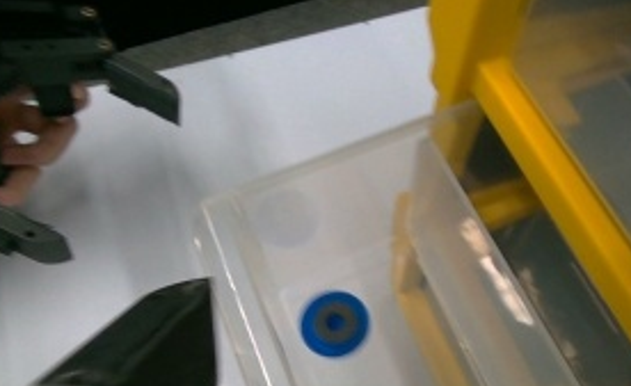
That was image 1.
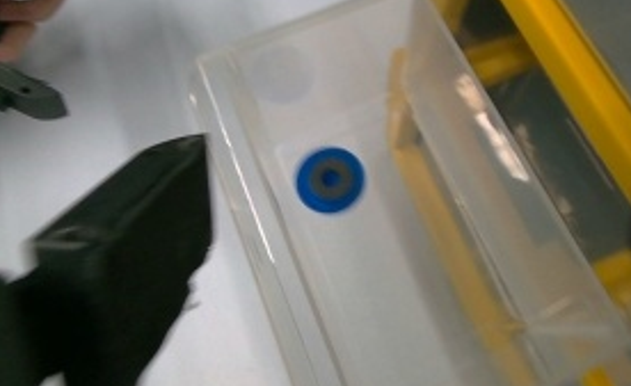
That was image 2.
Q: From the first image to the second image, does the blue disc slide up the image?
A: yes
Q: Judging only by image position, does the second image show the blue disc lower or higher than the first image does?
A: higher
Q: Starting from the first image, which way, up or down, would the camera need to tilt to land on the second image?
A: down
